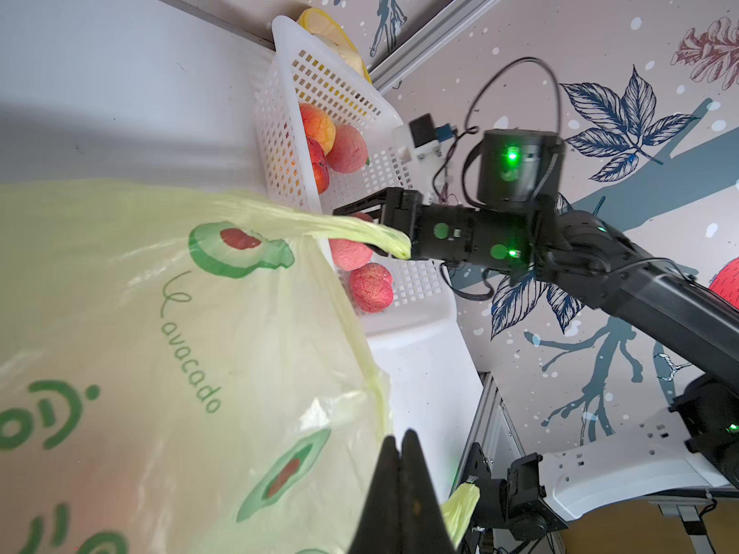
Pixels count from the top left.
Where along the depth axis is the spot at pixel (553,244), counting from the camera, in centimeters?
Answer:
25.6 cm.
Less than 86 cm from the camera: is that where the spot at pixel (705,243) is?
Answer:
Yes.
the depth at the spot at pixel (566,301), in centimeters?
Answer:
65.5 cm.
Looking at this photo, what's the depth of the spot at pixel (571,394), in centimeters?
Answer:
69.9 cm.
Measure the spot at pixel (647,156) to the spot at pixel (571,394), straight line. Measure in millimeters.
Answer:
498 mm.
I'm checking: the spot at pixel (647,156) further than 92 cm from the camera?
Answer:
No.
